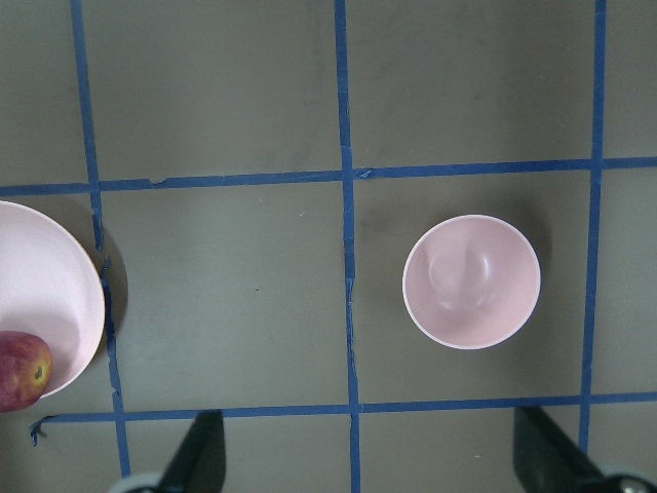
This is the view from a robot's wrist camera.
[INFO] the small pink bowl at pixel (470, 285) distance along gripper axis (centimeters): 30.0
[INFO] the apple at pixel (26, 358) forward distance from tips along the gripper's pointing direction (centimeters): 25.2
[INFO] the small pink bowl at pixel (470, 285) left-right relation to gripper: right
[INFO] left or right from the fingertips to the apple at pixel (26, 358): left
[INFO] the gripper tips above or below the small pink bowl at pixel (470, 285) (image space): below
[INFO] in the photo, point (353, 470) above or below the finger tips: below
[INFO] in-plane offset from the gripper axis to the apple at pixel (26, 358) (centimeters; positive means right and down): [-28.4, 6.7]
